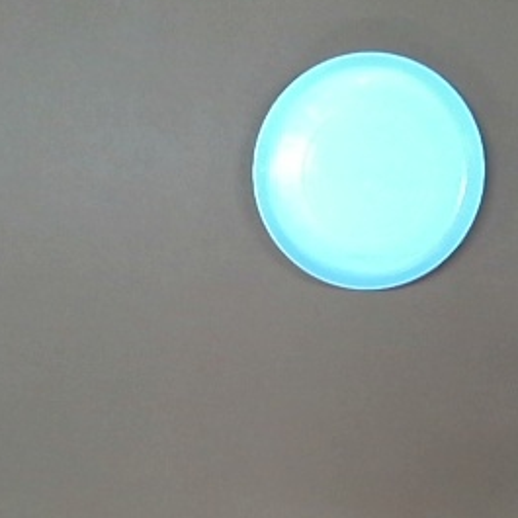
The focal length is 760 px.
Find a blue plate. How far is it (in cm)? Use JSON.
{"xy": [366, 172], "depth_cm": 61.8}
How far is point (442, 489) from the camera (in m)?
0.669
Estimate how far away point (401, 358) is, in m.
0.650
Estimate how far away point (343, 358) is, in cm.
65.3
